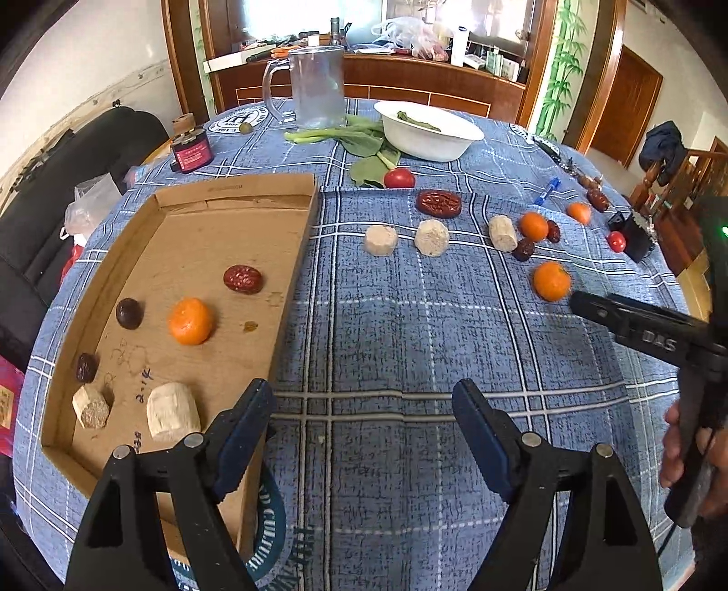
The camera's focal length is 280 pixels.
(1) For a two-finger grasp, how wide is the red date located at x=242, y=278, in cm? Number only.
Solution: 2.2
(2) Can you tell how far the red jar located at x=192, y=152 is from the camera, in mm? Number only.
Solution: 304
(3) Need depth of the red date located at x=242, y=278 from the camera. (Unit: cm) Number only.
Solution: 19.5
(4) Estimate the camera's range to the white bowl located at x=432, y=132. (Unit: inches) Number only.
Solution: 10.4
